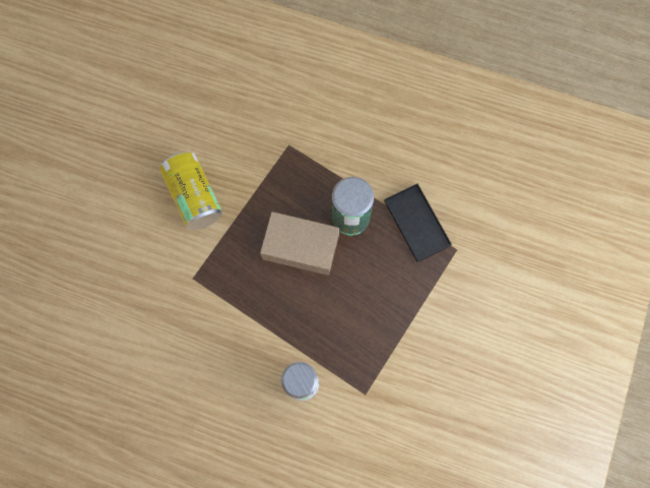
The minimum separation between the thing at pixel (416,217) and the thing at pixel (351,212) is 0.032 m.
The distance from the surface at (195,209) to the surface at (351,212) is 0.263 m.
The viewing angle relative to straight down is 14°.
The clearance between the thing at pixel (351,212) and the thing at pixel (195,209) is 0.186 m.
